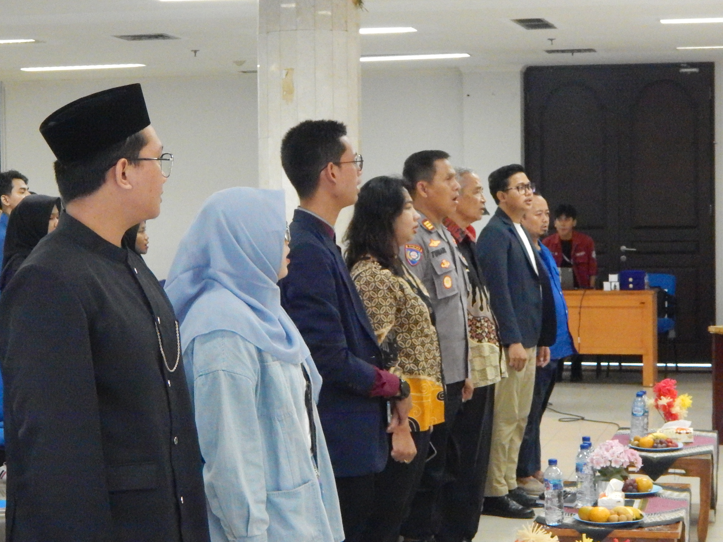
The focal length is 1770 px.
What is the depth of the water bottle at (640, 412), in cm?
849.7
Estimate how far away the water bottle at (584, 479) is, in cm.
677.3
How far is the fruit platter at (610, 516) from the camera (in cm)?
647.9
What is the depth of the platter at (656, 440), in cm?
820.2
